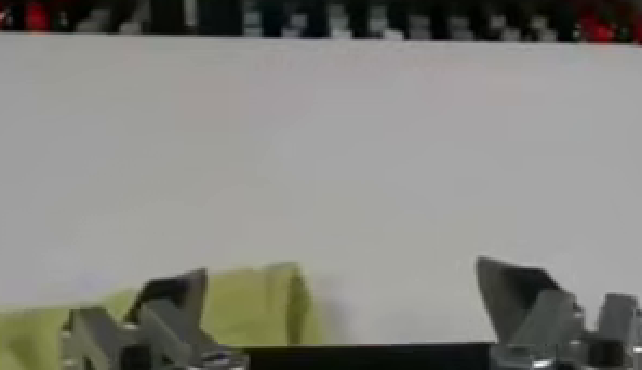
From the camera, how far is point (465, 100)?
Approximately 51.7cm.
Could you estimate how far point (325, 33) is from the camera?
Approximately 120.4cm.
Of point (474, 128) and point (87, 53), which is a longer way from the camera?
Point (87, 53).
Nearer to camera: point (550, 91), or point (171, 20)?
Point (550, 91).
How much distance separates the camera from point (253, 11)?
Approximately 124.1cm.
